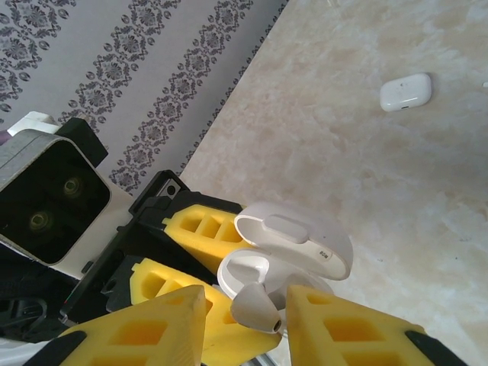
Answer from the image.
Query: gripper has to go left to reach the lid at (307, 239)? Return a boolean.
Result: false
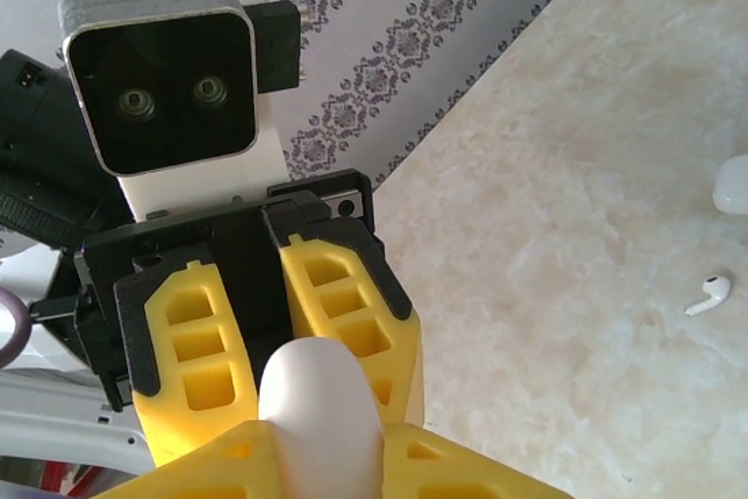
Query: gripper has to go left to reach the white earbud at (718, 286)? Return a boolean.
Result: false
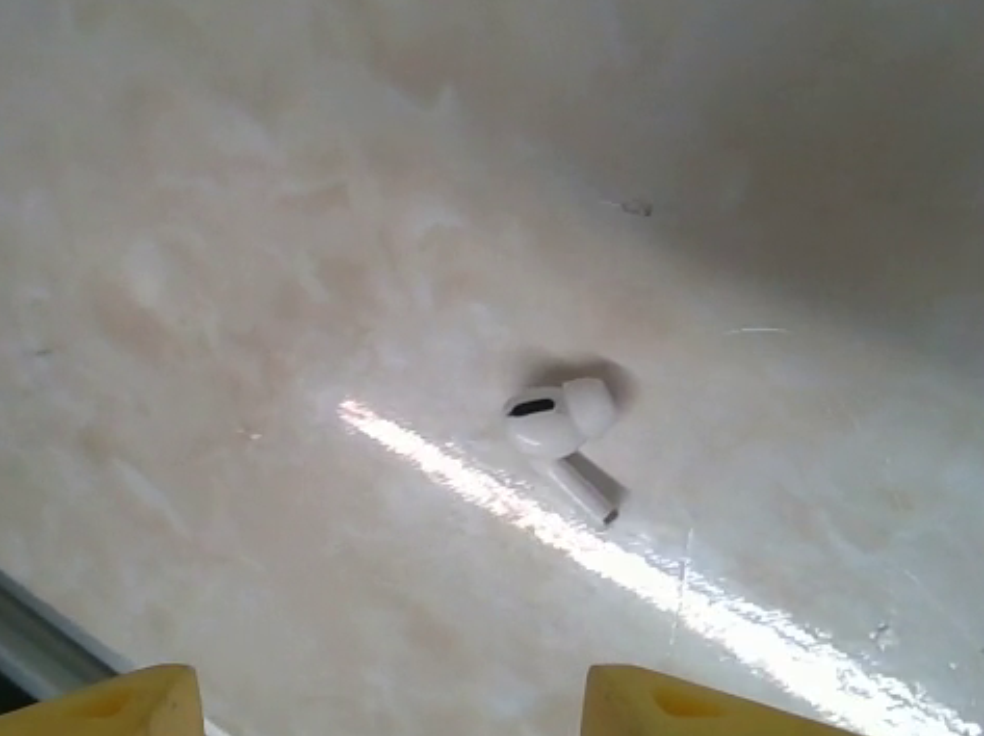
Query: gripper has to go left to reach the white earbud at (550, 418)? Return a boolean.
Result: false
